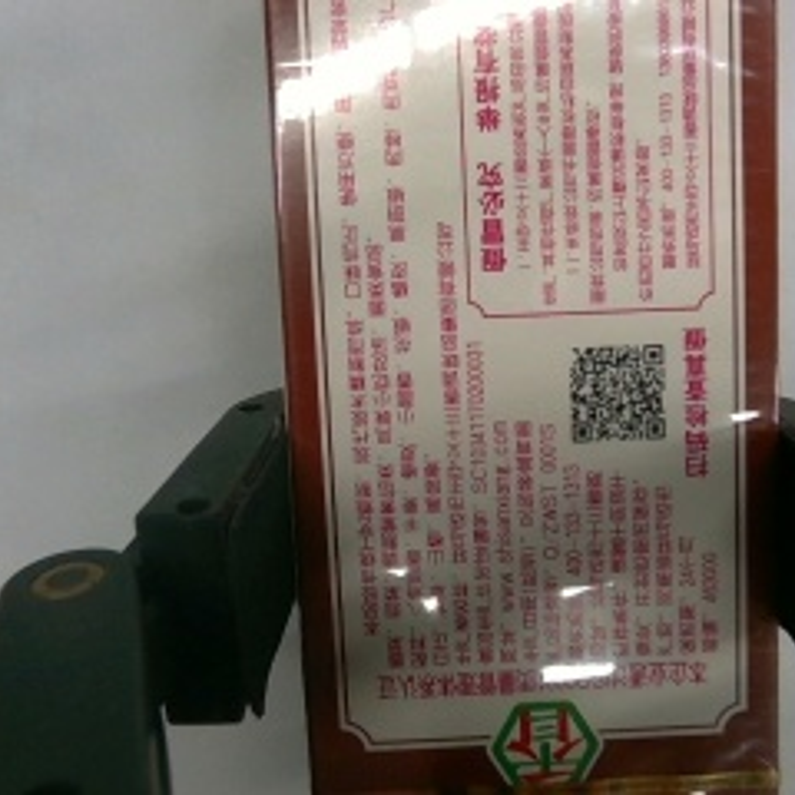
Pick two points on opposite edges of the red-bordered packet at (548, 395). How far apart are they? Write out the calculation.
True span ~ 5.3 cm
Opposite edges: (289, 395), (776, 395)
Span in the image = 776 - 289 = 487 px
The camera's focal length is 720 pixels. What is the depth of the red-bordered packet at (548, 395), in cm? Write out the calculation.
Depth = focal length * true span / span in the image = 720 * 5.3 / 487 = 7.8 cm
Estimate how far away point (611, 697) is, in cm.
8.0
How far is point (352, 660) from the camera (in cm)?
8.0
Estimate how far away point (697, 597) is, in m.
0.08
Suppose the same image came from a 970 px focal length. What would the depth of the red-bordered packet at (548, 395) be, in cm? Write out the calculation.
Depth = focal length * true span / span in the image = 970 * 5.3 / 487 = 10.6 cm
